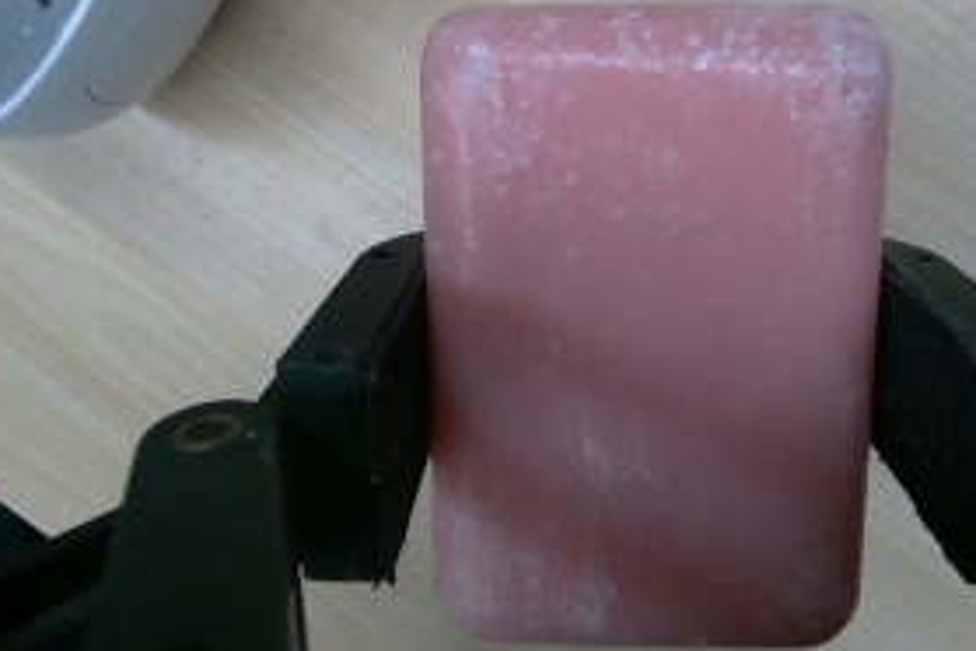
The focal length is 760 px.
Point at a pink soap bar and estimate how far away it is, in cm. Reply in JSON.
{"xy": [655, 145], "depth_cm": 7.7}
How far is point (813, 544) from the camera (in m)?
0.084
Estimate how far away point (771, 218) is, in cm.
7.8
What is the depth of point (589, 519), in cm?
8.5
